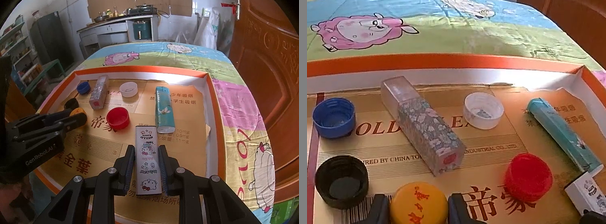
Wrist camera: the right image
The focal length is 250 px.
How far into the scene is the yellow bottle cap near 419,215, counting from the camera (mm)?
around 114 mm
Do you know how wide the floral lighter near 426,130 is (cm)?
around 2.5 cm
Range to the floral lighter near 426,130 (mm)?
around 147 mm
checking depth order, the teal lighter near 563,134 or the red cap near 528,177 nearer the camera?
the red cap
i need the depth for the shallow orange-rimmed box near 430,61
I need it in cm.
around 18.9 cm
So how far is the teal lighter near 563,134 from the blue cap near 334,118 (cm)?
around 17.1 cm
